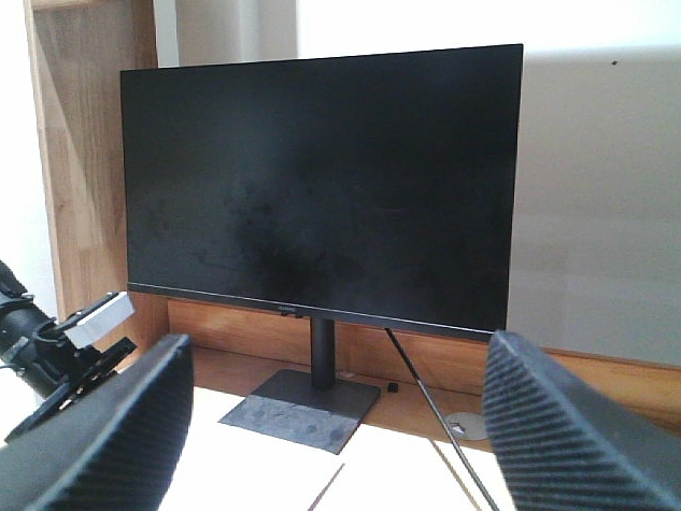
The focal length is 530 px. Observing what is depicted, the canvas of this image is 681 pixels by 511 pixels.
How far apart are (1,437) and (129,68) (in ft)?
1.84

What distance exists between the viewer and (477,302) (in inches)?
23.01

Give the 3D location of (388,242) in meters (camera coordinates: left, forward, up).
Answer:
(-0.056, 0.614, 0.015)

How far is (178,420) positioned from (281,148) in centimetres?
56.8

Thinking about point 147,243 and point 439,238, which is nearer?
point 439,238

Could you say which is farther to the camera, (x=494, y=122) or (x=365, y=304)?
(x=365, y=304)

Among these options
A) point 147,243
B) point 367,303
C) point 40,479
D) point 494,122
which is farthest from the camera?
point 147,243

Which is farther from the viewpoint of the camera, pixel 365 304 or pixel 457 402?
pixel 457 402

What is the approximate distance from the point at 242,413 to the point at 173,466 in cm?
64.9

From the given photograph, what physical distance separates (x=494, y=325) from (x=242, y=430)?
13.69 inches

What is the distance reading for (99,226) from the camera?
818mm

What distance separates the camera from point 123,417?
0.09m

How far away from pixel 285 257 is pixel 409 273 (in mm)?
163

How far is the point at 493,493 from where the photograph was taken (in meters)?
0.59

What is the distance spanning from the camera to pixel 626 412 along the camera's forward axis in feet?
0.29

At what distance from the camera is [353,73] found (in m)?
0.60

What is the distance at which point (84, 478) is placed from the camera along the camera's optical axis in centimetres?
7.3

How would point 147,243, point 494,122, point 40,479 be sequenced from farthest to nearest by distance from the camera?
point 147,243, point 494,122, point 40,479

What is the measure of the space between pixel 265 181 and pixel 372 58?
0.20 metres

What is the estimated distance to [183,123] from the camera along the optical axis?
70.2 centimetres

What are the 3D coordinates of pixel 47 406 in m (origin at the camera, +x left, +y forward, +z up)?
(0.264, 0.484, -0.136)

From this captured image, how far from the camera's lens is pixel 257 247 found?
2.255 ft

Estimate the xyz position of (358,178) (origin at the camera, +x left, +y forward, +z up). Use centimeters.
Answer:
(-2.2, 61.7, 9.1)
